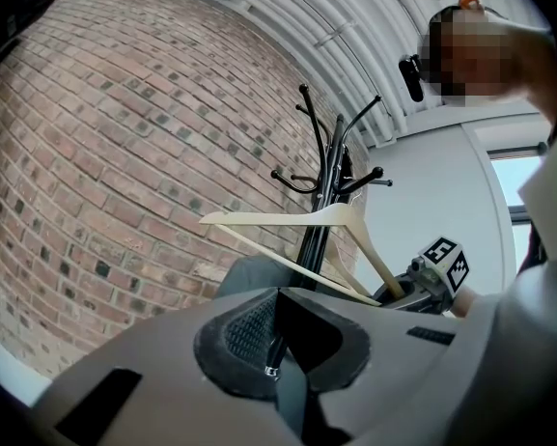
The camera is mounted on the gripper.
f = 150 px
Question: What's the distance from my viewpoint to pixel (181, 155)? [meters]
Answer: 0.373 meters

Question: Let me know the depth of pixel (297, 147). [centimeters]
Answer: 68.4 centimeters

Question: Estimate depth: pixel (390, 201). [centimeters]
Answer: 108.3 centimeters

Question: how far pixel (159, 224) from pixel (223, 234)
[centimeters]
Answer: 19.5 centimeters

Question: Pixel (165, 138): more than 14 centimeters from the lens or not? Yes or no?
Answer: yes

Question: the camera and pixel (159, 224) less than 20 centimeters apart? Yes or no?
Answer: no

